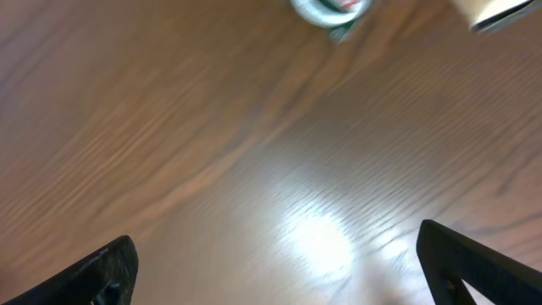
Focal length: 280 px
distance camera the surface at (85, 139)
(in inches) It's about 11.3 in away.
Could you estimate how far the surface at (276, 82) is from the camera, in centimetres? Estimated at 25.4 cm.
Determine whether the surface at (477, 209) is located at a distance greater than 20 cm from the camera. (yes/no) Yes.
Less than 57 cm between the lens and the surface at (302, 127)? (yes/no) Yes.
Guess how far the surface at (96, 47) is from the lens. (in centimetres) The camera is 26.0 cm from the surface at (96, 47).
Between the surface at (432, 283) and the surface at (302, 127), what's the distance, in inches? ~7.5 in
